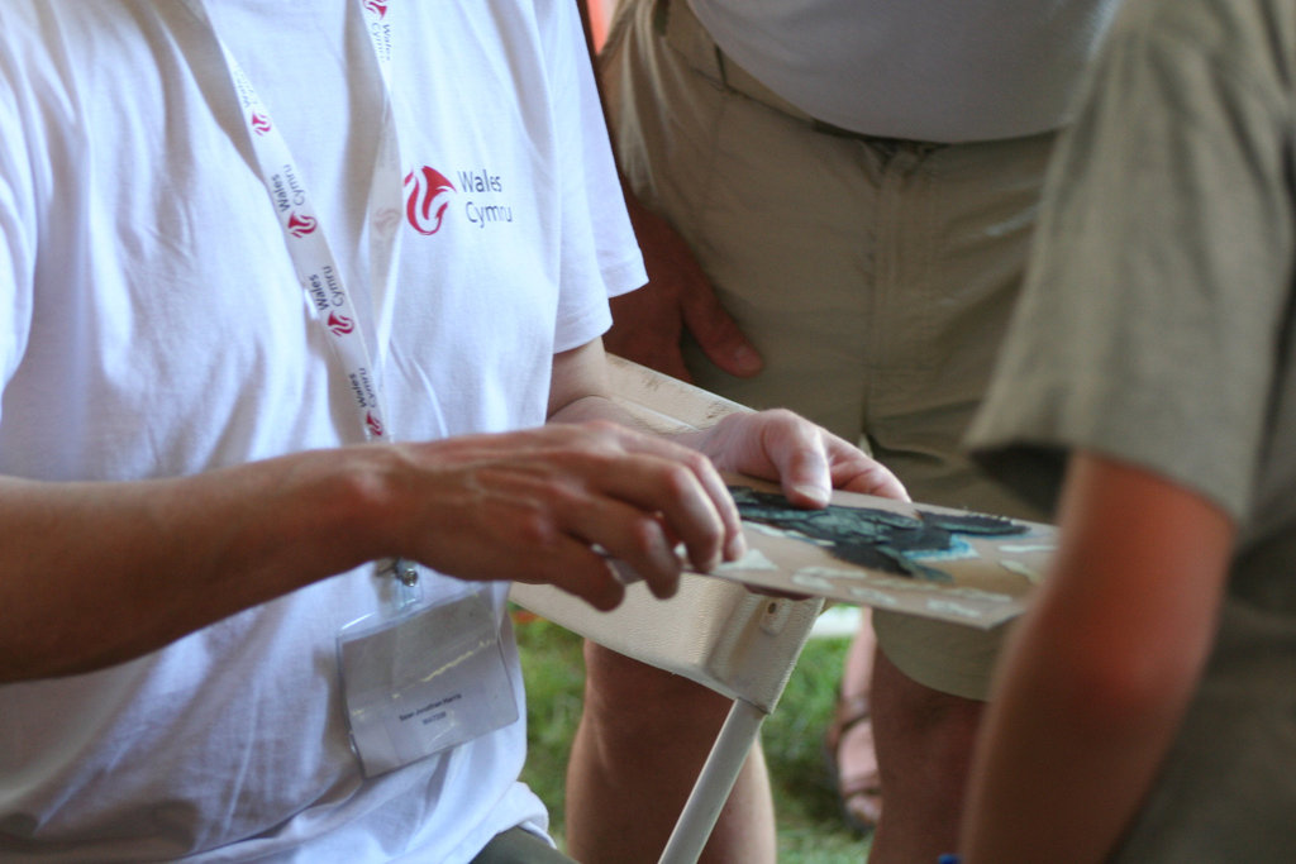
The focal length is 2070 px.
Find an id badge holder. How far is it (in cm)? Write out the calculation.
Pixel: (423, 678)
Opposite edges: (358, 755), (487, 592)
Size in pixels = √((487 - 358)² + (755 - 592)²) = 208 px
Physical size ≈ 11.5 cm
Depth = focal length · physical size / size in pixels = 2070 · 11.5 / 208 = 114.4 cm
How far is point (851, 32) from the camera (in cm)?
139.7
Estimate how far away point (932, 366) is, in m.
1.500
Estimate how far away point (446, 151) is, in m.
1.174
